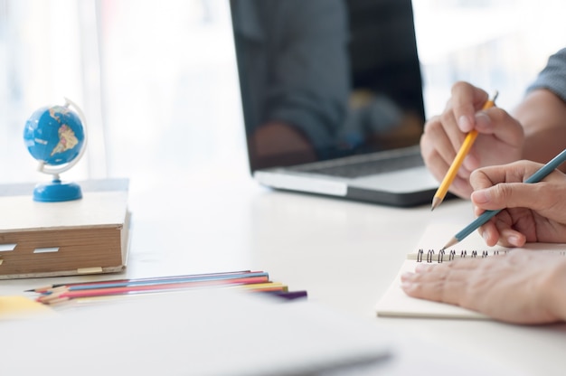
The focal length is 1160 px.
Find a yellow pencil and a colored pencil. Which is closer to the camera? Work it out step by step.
Yellow pencil: at (458, 160), depth ≈ 113.0 cm
Colored pencil: at (158, 280), depth ≈ 88.0 cm
Comparison: 88.0 < 113.0
Closer: colored pencil
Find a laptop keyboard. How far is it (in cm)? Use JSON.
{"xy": [366, 165], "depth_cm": 139.6}
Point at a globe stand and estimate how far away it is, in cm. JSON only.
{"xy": [52, 167], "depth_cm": 107.4}
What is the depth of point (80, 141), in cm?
107.0
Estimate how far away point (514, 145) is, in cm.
121.7
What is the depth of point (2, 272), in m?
0.940
